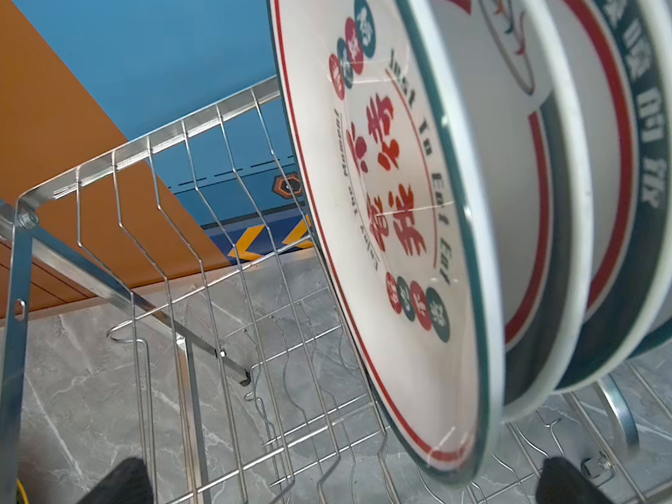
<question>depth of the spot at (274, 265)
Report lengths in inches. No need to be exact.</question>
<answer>Estimated at 24 inches.</answer>
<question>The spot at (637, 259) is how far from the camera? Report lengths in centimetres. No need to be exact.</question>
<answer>Approximately 10 centimetres.</answer>
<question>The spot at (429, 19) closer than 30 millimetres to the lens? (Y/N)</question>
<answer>N</answer>
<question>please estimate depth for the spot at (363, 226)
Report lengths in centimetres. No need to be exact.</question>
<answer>Roughly 21 centimetres.</answer>
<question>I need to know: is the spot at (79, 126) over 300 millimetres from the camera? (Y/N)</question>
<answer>Y</answer>
